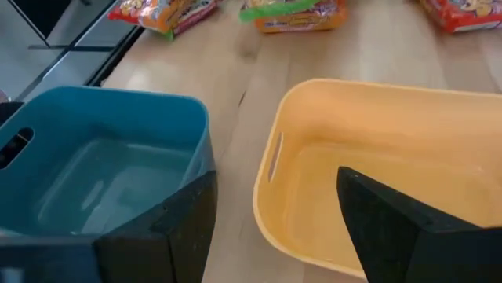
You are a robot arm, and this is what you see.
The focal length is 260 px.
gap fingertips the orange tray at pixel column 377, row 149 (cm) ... 18.3
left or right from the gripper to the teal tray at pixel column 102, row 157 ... left
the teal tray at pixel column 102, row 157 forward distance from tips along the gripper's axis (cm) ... 18.1
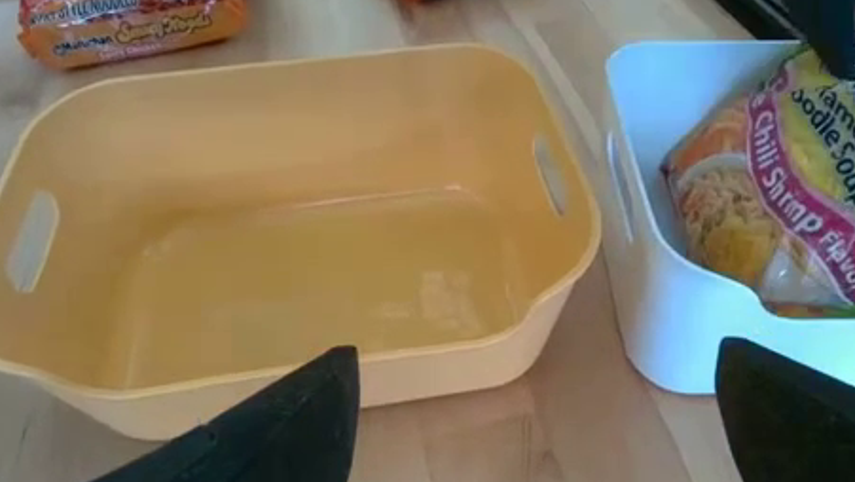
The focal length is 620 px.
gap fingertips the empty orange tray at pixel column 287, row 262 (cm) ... 21.2
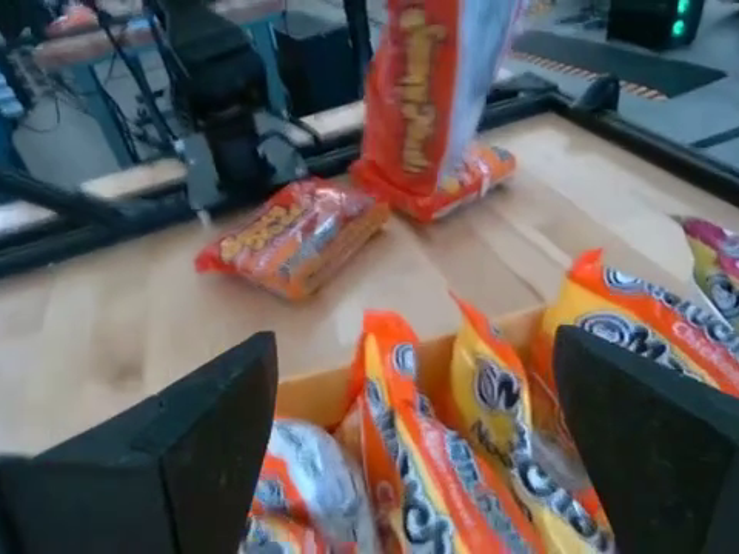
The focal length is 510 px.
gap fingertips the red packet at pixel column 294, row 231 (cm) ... 32.5
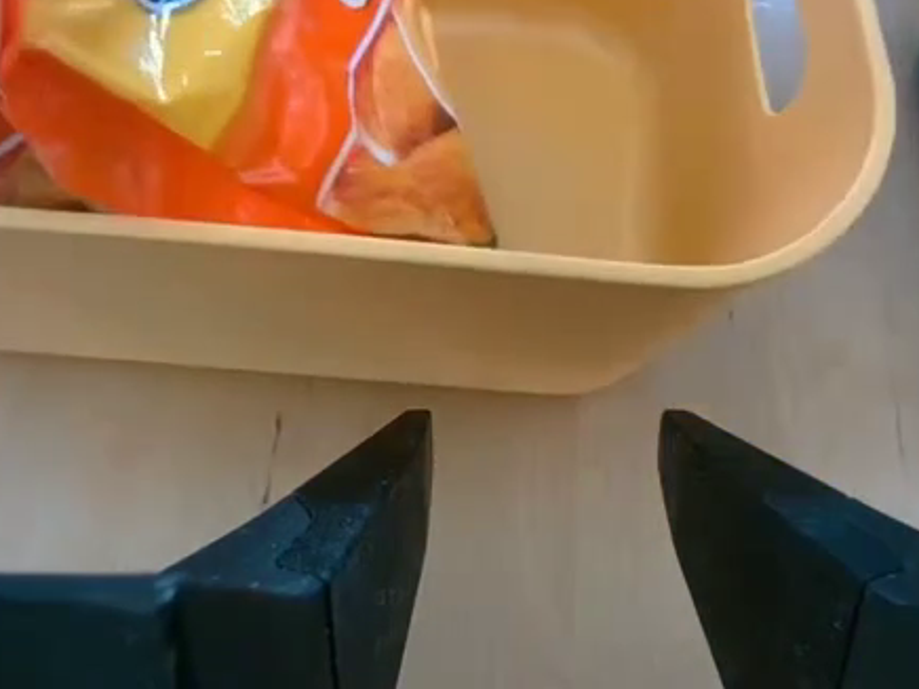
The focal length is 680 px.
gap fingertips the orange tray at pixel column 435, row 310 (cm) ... 2.9
